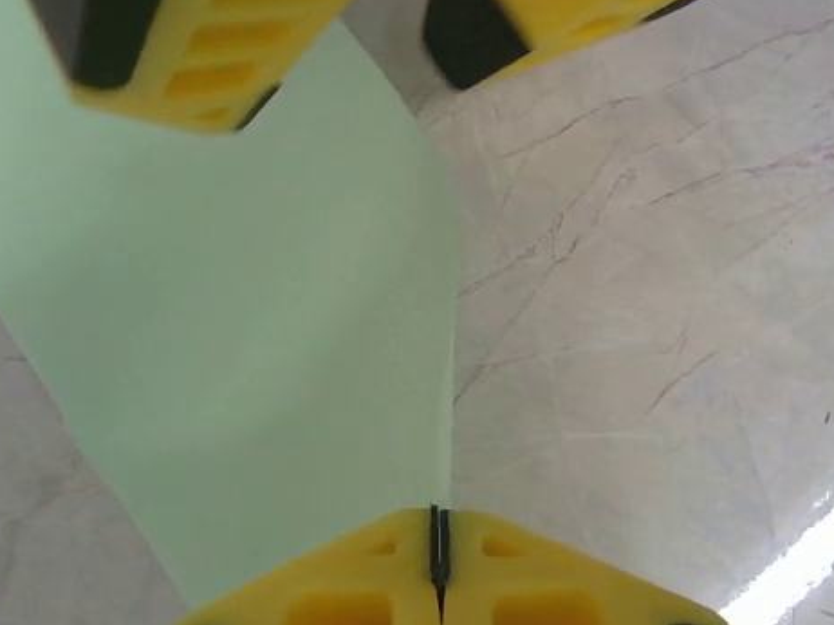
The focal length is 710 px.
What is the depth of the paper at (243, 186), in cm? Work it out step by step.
Actual span ≈ 10.0 cm
Edges: (14, 335), (392, 91)
Span in pixels = √((392 − 14)² + (335 − 91)²) = 450 px
Distance from the camera = focal length × actual span / span in pixels = 710 × 10.0 / 450 = 15.8 cm
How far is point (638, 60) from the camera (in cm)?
15.8
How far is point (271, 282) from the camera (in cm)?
15.3
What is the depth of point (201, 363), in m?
0.151
